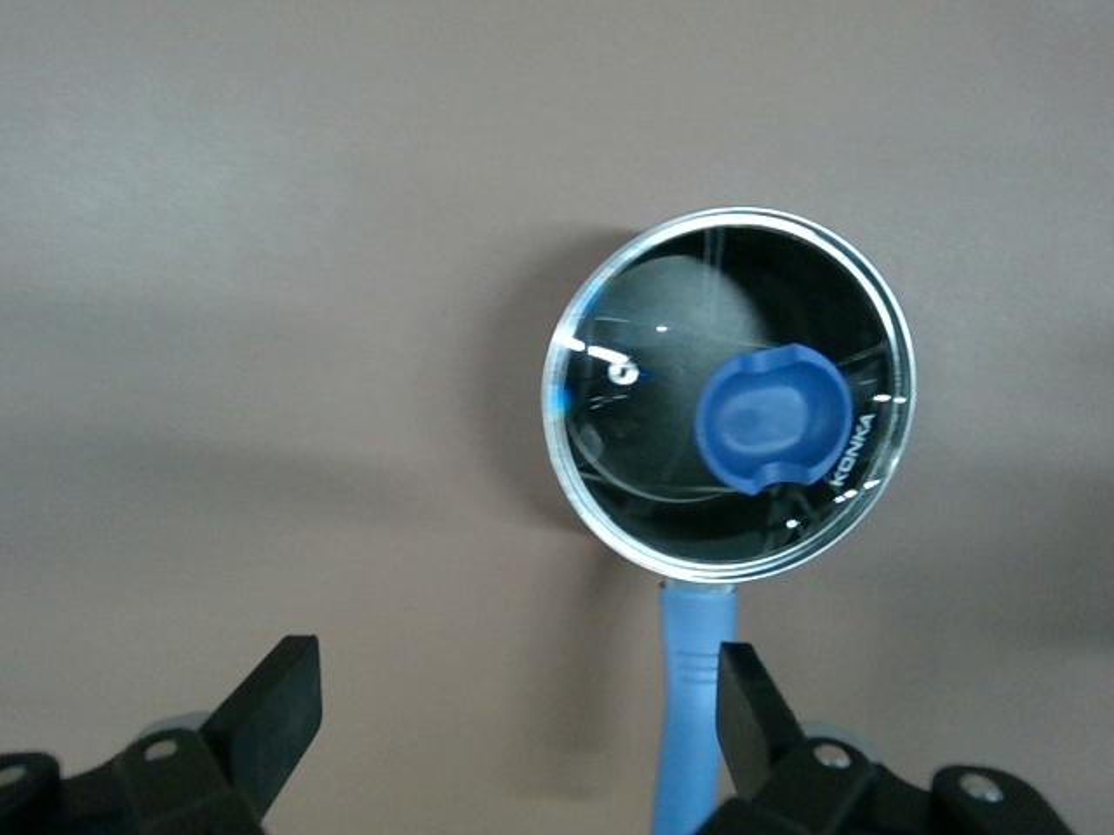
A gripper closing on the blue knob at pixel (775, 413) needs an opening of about 6.2 cm.
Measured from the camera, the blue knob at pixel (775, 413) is 26.2 cm away.
